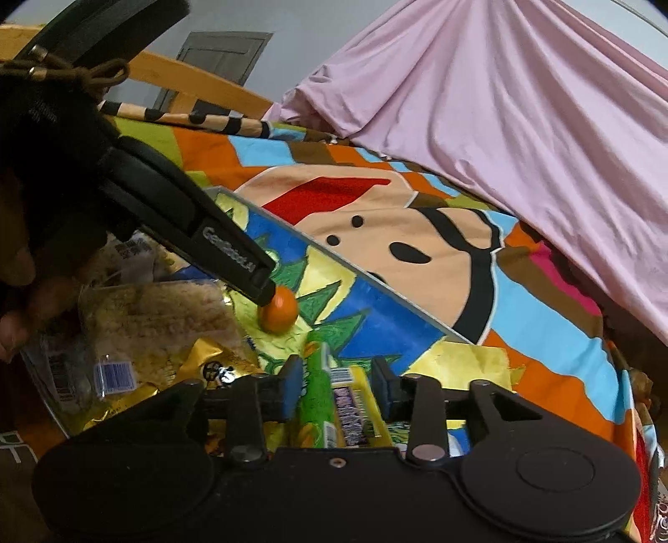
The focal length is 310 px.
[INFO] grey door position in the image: 225,58
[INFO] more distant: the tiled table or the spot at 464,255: no tiled table in view
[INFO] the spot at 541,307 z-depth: 12.6 in
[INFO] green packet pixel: 317,401
